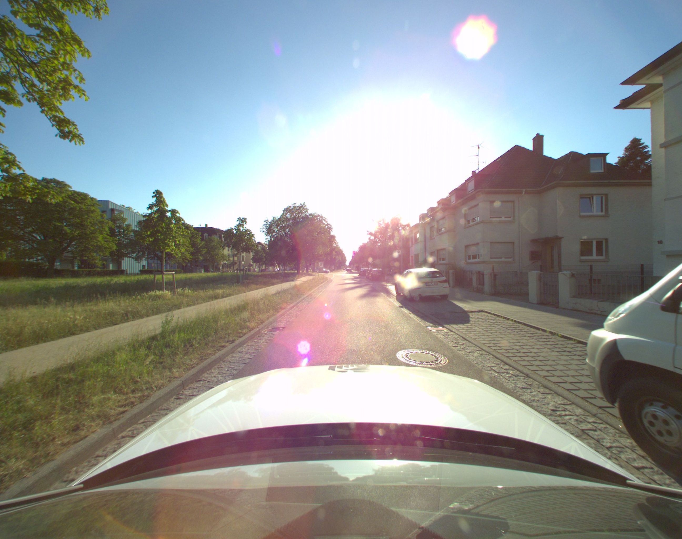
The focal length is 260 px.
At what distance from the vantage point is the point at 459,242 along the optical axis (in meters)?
23.2

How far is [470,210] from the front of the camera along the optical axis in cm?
2124

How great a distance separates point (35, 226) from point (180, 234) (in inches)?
1258

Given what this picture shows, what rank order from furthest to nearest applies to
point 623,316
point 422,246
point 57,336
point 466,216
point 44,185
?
point 422,246 > point 466,216 > point 44,185 > point 57,336 > point 623,316

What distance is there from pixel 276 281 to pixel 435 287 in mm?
15731

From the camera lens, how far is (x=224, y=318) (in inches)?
258

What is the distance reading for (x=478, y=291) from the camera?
1386cm

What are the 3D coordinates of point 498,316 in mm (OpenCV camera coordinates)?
(4518, 1422, 7557)

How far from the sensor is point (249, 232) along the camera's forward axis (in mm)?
19755

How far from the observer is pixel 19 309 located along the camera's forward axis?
643 cm

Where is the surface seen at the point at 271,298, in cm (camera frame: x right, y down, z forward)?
(-323, 128, 1105)

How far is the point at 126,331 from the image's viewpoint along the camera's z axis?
5.39 m

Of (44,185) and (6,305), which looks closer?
(44,185)

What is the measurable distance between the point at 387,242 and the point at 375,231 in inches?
180

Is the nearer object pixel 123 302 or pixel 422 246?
pixel 123 302

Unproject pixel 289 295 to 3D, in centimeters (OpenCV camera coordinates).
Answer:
(-272, 129, 1230)

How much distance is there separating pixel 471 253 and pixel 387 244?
43495 millimetres

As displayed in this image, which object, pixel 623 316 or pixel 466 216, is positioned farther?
pixel 466 216

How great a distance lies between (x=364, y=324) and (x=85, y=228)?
35569mm

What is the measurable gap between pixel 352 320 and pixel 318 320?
1.00m

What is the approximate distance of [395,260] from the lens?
46.7m

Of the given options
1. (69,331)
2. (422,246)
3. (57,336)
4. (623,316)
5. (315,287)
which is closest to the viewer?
(623,316)

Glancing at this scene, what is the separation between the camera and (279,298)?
11393 mm
